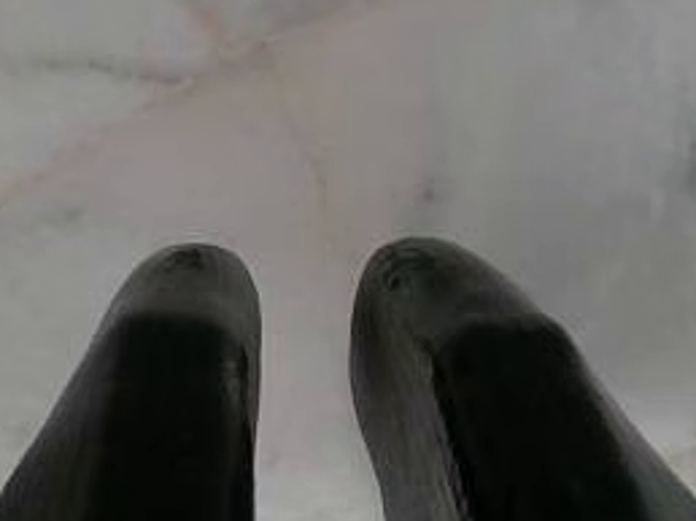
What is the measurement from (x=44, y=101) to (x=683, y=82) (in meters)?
0.390

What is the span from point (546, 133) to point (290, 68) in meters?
0.159

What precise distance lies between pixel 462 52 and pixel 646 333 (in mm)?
200

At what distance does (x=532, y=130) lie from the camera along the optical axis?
67.5 cm

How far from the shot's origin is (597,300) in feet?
2.226

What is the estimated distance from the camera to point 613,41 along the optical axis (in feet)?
2.210

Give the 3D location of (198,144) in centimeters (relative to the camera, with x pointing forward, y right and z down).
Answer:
(67.5, -9.4, -7.2)

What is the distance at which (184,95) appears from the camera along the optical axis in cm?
67.4

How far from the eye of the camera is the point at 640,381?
68.0 centimetres

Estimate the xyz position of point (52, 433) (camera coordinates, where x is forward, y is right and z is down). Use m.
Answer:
(0.092, -0.025, 0.015)

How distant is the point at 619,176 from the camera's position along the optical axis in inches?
26.63

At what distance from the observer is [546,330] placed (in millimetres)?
96

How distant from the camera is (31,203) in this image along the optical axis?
2.225 ft

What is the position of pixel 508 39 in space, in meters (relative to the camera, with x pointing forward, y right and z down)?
(0.673, 0.095, -0.134)

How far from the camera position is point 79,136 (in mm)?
676
